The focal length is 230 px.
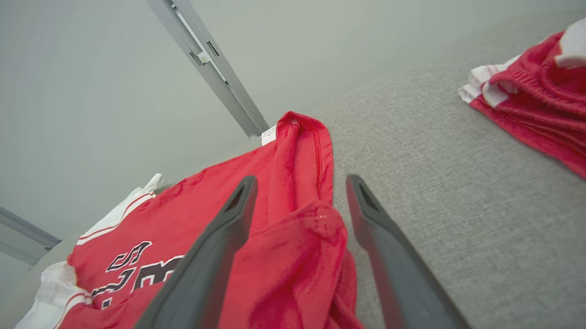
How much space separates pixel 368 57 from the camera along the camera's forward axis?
1.837ft

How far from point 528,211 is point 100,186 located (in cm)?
103.0

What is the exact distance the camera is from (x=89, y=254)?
0.981ft

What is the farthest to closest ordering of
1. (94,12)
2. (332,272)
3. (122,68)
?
(122,68) → (94,12) → (332,272)

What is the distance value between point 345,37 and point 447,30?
0.816ft

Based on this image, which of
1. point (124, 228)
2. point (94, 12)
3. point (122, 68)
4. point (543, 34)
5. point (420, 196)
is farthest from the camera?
point (122, 68)

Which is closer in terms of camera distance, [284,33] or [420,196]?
[420,196]

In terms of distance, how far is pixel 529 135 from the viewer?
141 mm

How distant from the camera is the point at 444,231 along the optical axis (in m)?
0.127

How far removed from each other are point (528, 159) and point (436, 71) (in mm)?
161

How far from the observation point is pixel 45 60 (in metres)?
0.520

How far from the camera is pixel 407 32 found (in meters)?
0.530

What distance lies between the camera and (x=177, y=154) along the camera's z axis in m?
0.708

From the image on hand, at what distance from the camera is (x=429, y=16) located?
0.512 metres

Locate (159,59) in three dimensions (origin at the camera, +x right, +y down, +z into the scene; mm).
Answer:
(-329, -254, 546)

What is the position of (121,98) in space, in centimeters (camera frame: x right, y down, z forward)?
(-46.2, -17.2, 59.4)

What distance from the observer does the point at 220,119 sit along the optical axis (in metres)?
0.652

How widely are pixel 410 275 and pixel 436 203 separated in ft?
0.318

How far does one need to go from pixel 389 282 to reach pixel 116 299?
0.252 metres

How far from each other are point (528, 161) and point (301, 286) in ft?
0.507

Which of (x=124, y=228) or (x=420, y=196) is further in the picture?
(x=124, y=228)

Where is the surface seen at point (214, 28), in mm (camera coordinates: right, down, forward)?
(-178, -306, 506)

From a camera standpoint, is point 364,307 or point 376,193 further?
point 376,193
